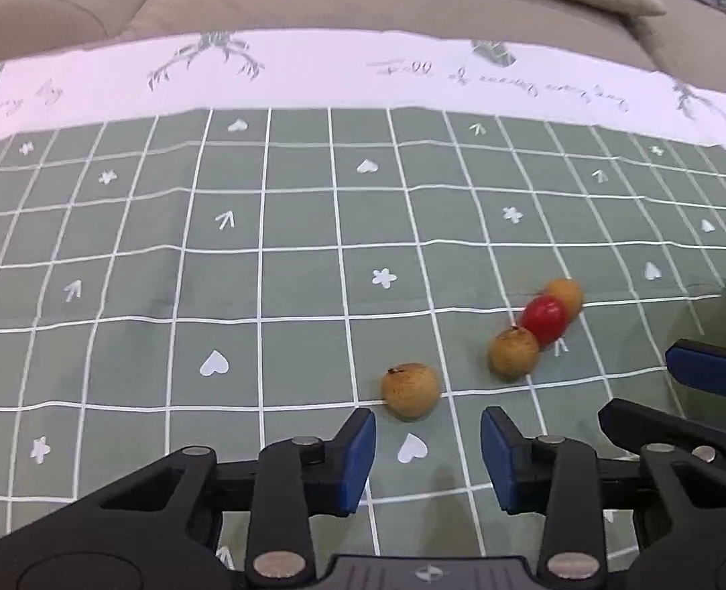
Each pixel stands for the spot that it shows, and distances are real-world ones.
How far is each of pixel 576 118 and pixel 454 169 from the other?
0.542 feet

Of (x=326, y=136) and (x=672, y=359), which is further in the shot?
(x=326, y=136)

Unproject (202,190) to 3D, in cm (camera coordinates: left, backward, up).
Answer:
(10.8, -31.7, 6.9)

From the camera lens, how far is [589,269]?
30.6 centimetres

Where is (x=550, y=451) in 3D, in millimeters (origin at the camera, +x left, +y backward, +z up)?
(-40, -100, -35)

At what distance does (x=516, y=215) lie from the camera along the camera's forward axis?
0.33m

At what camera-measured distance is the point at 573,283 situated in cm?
27.6

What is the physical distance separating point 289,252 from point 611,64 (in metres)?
0.47

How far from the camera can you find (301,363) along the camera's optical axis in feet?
0.83

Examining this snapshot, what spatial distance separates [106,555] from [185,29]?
54.6cm

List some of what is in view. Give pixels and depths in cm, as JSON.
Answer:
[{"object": "cloth", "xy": [157, 289], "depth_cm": 27.0}]

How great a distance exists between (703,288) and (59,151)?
0.51m

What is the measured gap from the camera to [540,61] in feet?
1.56

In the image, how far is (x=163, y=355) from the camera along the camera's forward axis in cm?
24.7

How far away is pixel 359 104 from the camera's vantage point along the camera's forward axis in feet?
1.27

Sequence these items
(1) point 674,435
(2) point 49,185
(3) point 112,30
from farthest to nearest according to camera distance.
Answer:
1. (3) point 112,30
2. (2) point 49,185
3. (1) point 674,435

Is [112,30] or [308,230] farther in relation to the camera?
[112,30]

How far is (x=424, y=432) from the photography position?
23.6 cm
